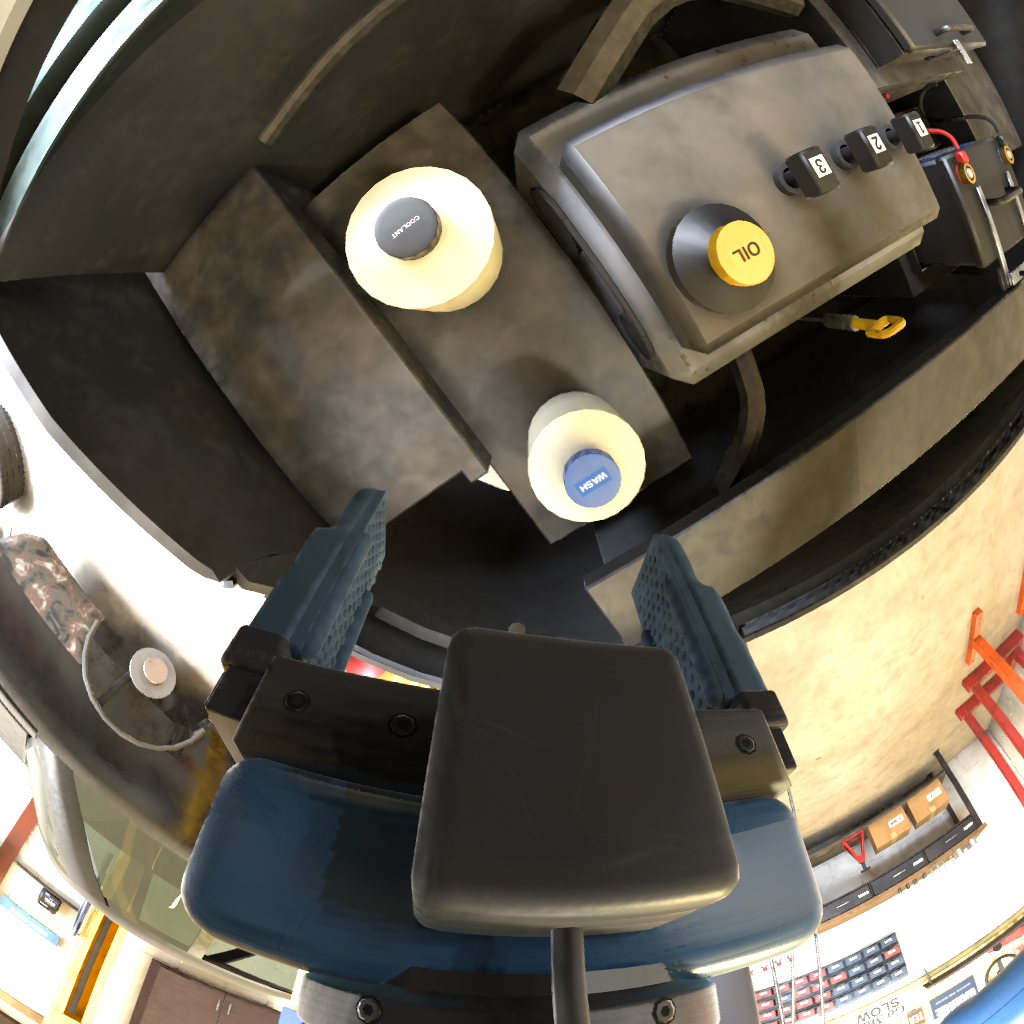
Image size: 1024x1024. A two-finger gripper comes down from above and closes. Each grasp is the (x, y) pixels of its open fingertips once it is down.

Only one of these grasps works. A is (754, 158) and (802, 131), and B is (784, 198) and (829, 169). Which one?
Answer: B

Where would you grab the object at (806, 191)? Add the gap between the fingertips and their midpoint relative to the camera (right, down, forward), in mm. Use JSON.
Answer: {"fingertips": [[785, 139], [821, 212]], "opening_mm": 82, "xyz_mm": [282, -324, 272]}

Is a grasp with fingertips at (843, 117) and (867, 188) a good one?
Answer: Yes

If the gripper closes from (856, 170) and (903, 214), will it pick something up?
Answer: No

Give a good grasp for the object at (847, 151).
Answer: [[842, 125], [876, 178]]

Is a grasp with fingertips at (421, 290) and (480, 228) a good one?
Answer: No

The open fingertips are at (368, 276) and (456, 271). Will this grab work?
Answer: No

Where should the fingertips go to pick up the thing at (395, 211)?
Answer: [[370, 236], [458, 232]]

